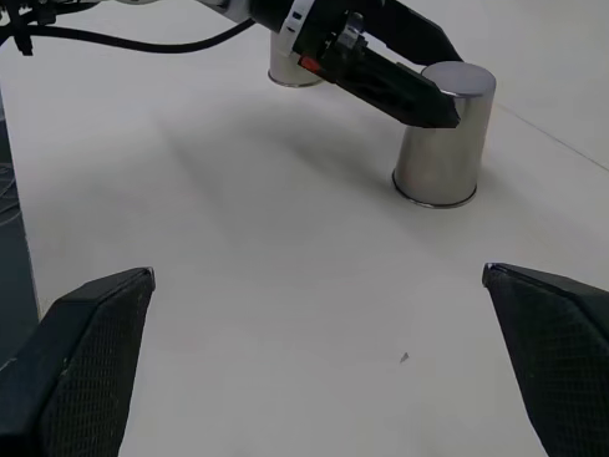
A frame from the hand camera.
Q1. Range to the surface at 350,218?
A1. about 0.321m

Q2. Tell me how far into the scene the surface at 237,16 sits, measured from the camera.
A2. about 0.296m

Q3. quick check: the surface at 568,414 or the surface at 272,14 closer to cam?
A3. the surface at 568,414

